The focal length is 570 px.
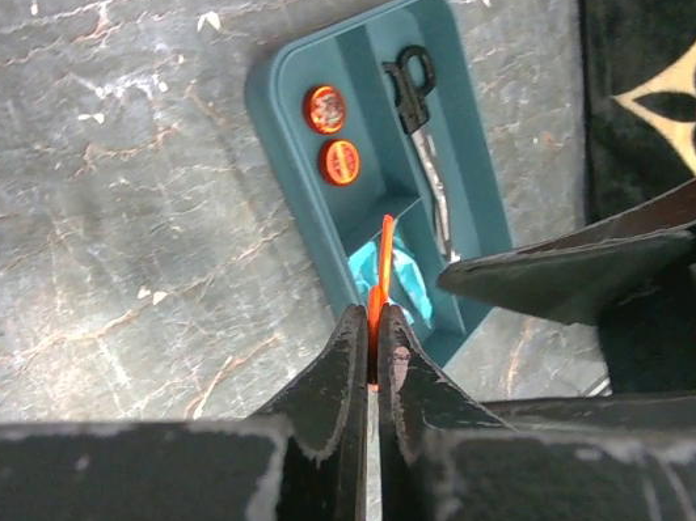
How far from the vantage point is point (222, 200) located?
0.892 ft

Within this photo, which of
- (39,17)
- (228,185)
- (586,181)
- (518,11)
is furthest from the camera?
(586,181)

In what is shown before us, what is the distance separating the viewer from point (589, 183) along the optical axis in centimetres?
56.0

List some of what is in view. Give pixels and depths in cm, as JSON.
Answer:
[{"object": "black clip", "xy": [412, 67], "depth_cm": 35.9}, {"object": "teal packet", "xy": [406, 275], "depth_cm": 35.9}, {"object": "teal tray", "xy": [277, 75], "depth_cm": 26.1}]

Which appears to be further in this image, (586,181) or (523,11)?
(586,181)

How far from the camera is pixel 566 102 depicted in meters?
0.515

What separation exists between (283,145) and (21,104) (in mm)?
108

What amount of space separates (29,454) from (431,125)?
14.36 inches

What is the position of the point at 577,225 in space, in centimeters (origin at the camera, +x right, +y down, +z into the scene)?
(22.8, -3.5, 55.0)

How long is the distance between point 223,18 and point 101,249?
0.119m

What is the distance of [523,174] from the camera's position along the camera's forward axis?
467mm

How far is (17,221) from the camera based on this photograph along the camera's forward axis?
214 millimetres

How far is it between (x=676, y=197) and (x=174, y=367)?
21.7cm

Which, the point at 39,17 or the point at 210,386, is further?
the point at 210,386

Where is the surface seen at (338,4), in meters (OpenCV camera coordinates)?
(-0.005, -0.143, 0.312)

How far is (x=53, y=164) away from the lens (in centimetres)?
22.0

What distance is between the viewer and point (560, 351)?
1.778ft

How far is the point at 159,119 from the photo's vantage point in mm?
248
